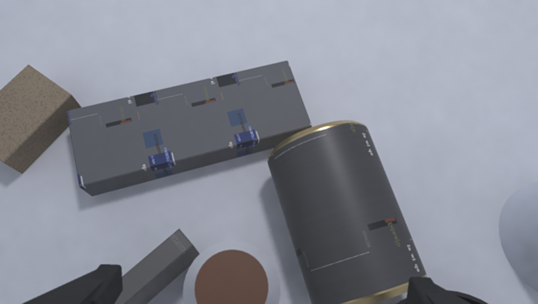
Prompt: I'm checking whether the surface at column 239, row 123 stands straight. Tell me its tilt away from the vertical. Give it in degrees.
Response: 90°.

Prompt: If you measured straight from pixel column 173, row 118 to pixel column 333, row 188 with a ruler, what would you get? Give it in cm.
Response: 13.0 cm.

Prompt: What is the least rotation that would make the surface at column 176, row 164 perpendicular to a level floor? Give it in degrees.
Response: 2°.

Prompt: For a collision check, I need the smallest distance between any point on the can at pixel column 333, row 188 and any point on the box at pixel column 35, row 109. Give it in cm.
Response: 15.1 cm.

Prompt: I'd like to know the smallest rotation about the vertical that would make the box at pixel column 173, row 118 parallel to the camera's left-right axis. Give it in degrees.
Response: 17°.

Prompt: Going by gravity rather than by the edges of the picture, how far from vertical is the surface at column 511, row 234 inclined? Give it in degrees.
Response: 0°.

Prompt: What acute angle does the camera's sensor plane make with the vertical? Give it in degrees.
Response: 70°.

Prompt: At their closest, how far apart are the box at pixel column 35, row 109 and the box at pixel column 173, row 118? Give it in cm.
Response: 0.6 cm.

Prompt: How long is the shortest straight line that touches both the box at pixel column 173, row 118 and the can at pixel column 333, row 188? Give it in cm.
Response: 1.5 cm.

